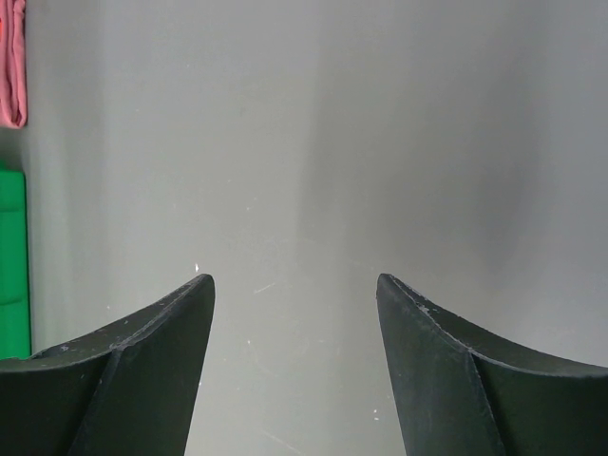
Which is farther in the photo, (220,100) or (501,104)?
(220,100)

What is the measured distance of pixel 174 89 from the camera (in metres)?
0.314

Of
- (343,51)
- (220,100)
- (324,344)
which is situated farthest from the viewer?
(220,100)

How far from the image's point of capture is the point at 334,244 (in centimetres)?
24.6

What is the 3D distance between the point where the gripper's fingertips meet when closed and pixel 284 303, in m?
0.129

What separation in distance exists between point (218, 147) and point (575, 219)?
23.7 cm

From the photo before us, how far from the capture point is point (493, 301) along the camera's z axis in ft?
0.651

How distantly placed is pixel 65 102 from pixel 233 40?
0.254 m

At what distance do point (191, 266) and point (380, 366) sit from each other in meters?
0.180

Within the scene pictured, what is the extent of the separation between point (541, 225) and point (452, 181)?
48 mm

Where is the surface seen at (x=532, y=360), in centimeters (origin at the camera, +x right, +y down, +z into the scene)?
(4.4, 2.5, 7.0)

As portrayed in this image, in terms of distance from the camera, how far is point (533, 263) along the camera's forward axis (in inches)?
7.34

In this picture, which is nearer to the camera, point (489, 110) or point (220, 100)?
point (489, 110)

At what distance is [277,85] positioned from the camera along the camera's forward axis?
0.845 feet

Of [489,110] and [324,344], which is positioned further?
[324,344]

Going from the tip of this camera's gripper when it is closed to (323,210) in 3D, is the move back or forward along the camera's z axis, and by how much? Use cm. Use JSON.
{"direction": "forward", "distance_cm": 10.0}

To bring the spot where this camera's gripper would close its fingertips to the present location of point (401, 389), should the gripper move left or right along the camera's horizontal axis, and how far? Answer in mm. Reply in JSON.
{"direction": "right", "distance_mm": 34}

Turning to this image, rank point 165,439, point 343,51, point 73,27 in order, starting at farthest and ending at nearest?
point 73,27
point 343,51
point 165,439

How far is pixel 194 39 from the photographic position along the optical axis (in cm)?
29.6

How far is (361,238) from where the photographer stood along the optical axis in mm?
236

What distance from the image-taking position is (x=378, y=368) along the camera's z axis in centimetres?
23.8

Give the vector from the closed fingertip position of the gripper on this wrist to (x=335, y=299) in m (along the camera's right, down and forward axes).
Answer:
(0.025, 0.026, 0.101)

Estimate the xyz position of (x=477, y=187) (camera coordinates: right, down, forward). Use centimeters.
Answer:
(9.2, -2.3, 19.7)

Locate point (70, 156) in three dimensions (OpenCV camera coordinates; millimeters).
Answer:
(-263, -85, 415)

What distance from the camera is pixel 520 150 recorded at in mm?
185

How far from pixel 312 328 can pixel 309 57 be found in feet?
0.602

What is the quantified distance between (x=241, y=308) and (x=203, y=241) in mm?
65
